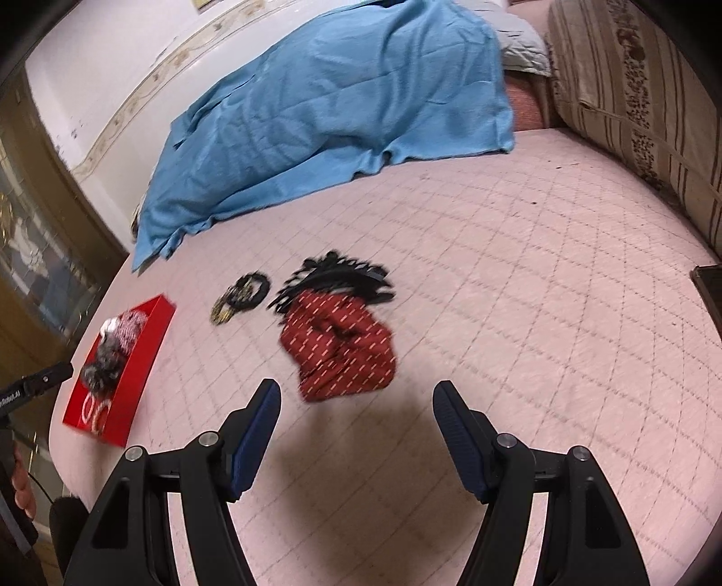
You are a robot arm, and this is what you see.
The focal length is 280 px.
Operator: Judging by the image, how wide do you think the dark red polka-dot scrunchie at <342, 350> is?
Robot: I'd say 74mm.
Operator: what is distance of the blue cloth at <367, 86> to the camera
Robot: The depth is 355mm.
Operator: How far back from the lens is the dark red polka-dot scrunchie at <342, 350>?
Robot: Its depth is about 186mm.
